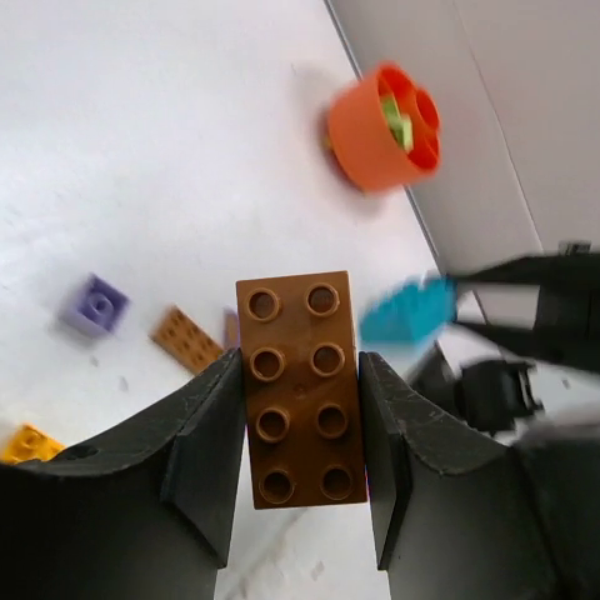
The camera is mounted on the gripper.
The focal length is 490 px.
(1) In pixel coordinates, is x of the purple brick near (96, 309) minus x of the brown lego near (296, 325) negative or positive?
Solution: negative
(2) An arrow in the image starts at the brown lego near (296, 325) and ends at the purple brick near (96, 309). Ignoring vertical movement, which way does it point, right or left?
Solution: left
